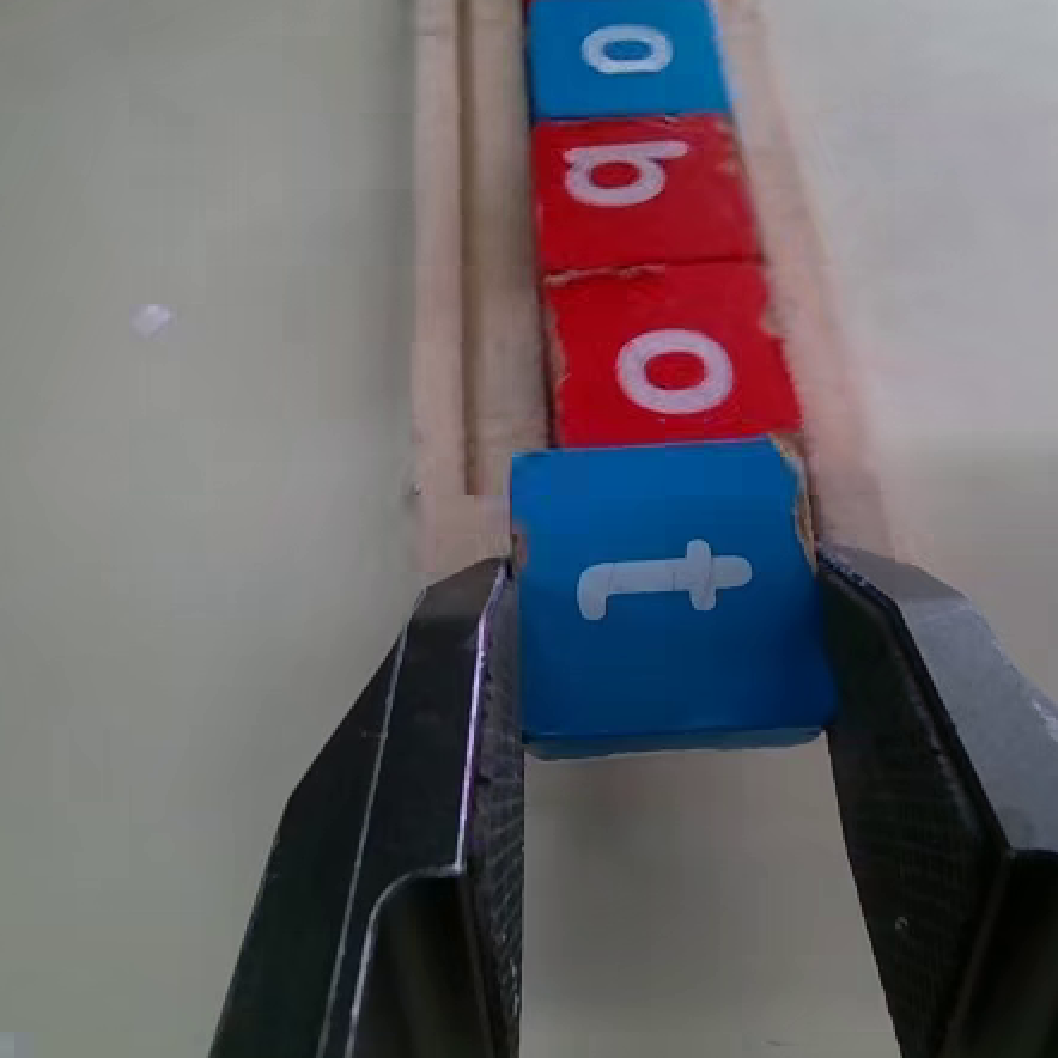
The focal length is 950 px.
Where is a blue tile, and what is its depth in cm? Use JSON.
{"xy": [613, 53], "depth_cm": 15.1}
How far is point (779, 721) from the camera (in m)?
0.09
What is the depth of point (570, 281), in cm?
12.7
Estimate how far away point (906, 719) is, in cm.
6.9
